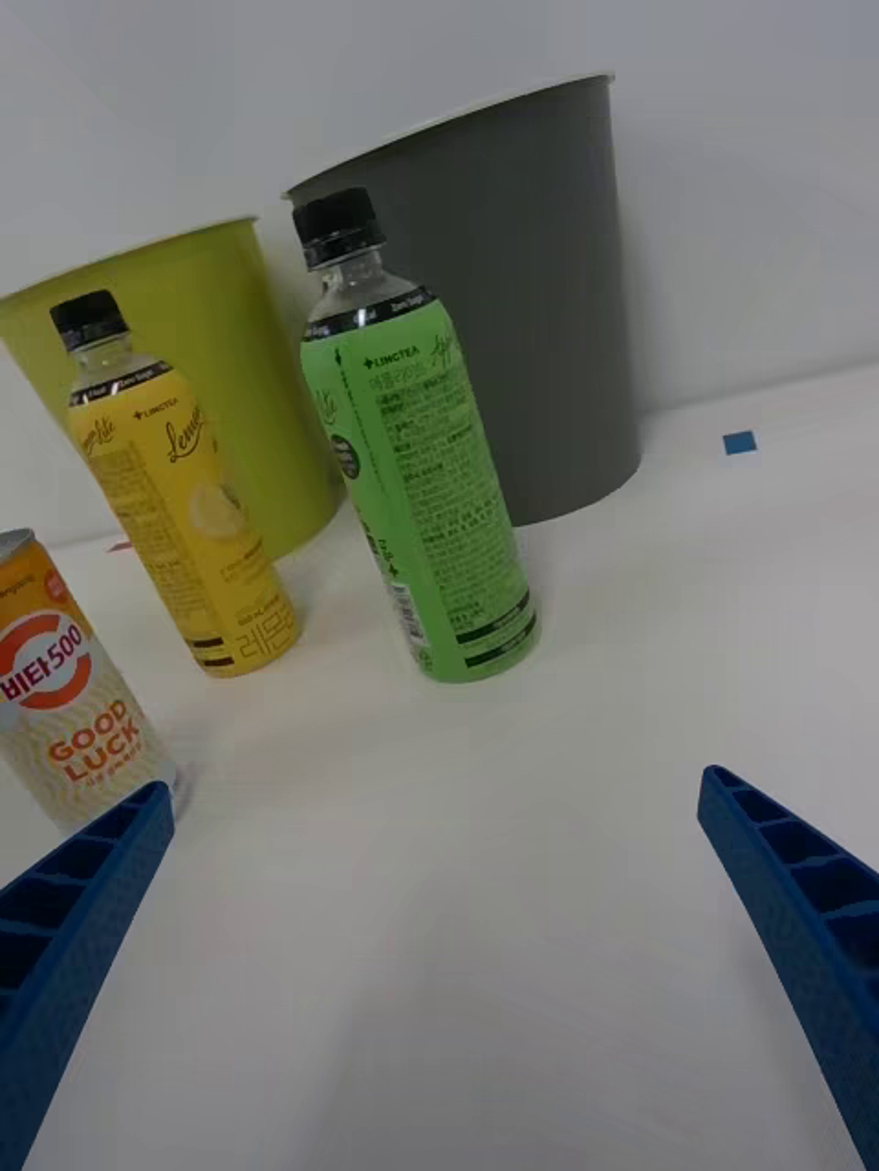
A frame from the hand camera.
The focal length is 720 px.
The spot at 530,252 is 158 mm above the table.
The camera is 188 mm above the table.
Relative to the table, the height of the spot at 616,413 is 48 mm.
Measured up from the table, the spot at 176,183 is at 273 mm.
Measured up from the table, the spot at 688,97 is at 209 mm.
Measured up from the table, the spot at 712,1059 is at 0 mm.
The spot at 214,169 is 272 mm above the table.
